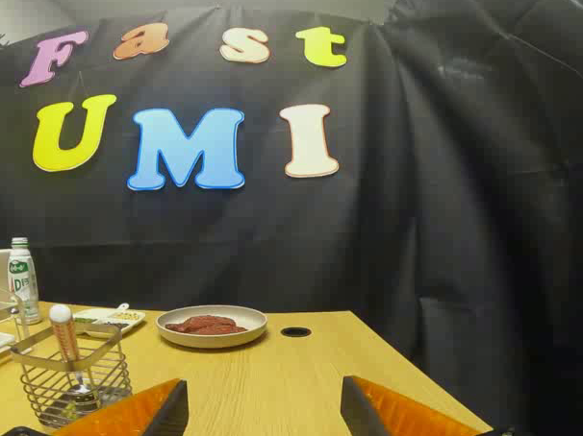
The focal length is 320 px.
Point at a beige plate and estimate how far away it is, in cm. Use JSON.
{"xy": [249, 318], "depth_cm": 57.1}
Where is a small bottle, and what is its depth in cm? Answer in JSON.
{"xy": [23, 282], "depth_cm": 49.2}
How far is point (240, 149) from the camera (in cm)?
87.8
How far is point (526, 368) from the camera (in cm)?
46.8
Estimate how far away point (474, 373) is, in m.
0.614
